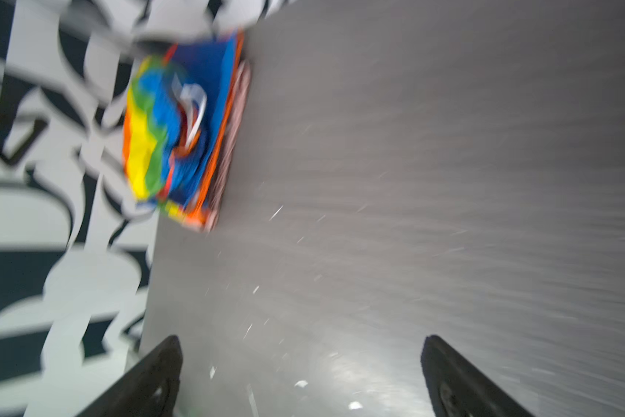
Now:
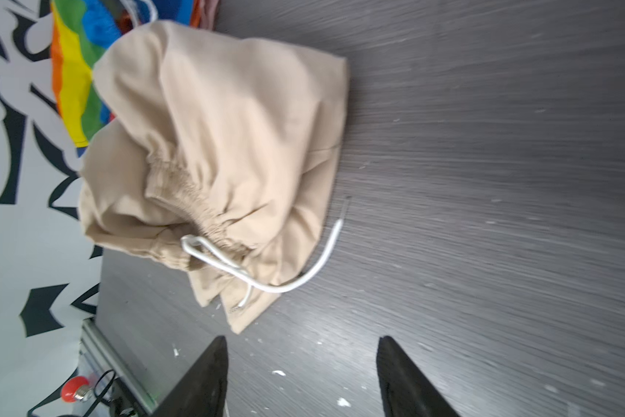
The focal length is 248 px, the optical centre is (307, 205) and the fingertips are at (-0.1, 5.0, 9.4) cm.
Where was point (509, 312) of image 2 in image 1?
[473, 319]
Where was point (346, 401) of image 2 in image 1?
[357, 404]
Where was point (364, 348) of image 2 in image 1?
[370, 356]
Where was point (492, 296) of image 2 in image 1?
[460, 307]
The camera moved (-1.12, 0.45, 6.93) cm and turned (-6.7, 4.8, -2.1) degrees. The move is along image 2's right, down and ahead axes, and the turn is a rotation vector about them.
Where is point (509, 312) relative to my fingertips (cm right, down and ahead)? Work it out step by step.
In image 1: (473, 319)
Lens distortion: small
With the camera's turn undone = (473, 319) rotated by (6.7, -4.8, 2.1) degrees = (435, 286)
Disparity in x = 435 - 509 = -74 px
Pixels from centre = 435 - 307 = 128 px
Depth = (focal length * move right - pixels from centre * move ahead) / disparity = (248 * (-1.12) - 128 * 6.93) / (-74) = (-277.76 - 887.04) / (-74) = -1164.8 / (-74) = 15.7 cm
Right of the camera ~ 12.9 cm
Down from the camera ~ 6.4 cm
Offset = (right, down, depth) - fingertips = (12.9, 6.4, 15.7) - (-0.1, 5.0, 9.4) = (13.0, 1.4, 6.3) cm
Between the fingers? no
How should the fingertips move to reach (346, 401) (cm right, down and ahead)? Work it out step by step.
In image 1: (357, 404)
Lens distortion: small
With the camera's turn undone = (357, 404) rotated by (6.7, -4.8, 2.1) degrees = (326, 359)
Disparity in y = 359 - 401 = -42 px
Pixels from centre = 359 - 205 = 154 px
Depth = (focal length * move down - pixels from centre * move ahead) / disparity = (248 * 0.45 - 154 * 6.93) / (-42) = (111.6 - 1067.22) / (-42) = -955.62 / (-42) = 22.8 cm
Right of the camera ~ 3.6 cm
Down from the camera ~ 16.9 cm
Offset = (right, down, depth) - fingertips = (3.6, 16.9, 22.8) - (-0.1, 5.0, 9.4) = (3.7, 11.9, 13.4) cm
Between the fingers? no
